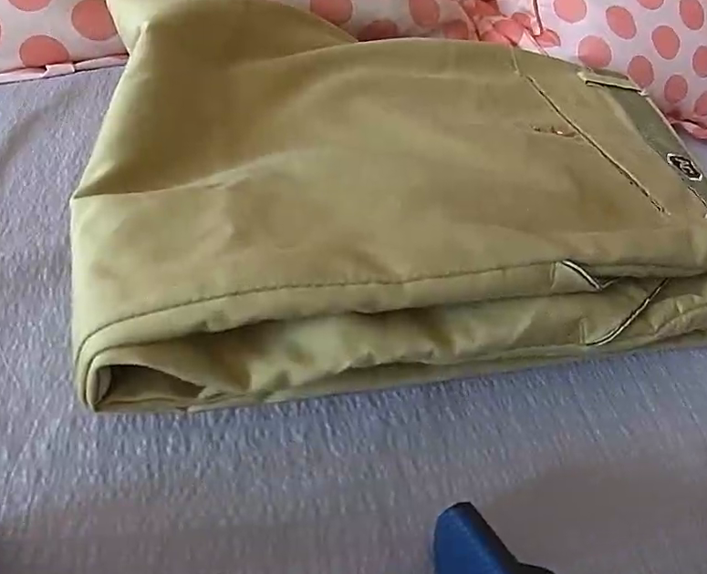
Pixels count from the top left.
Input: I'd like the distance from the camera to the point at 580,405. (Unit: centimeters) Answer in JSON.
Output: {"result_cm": 15.0}
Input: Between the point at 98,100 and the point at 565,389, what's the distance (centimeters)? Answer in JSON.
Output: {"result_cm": 24.2}
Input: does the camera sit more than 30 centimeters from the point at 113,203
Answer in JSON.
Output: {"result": false}
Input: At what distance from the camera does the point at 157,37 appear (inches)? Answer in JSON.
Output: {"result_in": 7.4}
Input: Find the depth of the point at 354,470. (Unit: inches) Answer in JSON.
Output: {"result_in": 4.7}
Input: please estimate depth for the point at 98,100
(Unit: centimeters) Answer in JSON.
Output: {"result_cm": 24.9}
